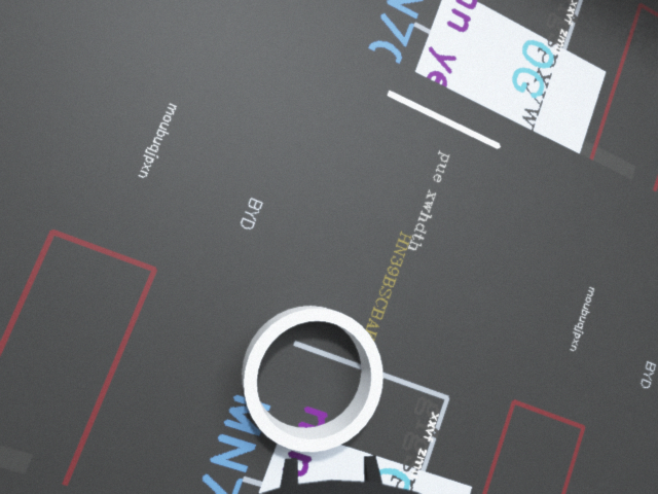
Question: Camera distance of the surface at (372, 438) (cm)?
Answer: 36.1 centimetres.

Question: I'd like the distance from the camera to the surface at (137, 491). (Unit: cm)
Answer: 32.4 centimetres.

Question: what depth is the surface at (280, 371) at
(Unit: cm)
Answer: 34.8 centimetres.

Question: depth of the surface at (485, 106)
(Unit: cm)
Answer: 39.1 centimetres.

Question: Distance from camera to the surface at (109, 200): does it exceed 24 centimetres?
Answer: Yep.

